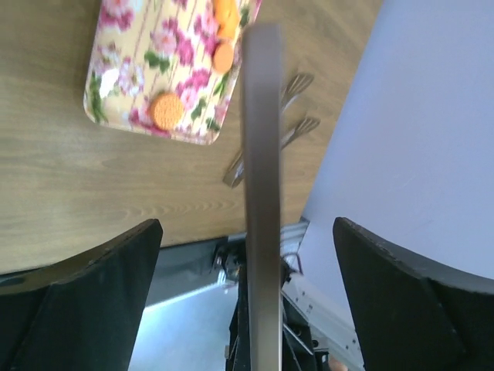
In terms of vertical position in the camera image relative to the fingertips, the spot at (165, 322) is further down.
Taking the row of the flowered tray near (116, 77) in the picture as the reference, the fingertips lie below it.
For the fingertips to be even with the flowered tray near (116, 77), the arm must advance 240 mm.
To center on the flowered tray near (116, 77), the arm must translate left.
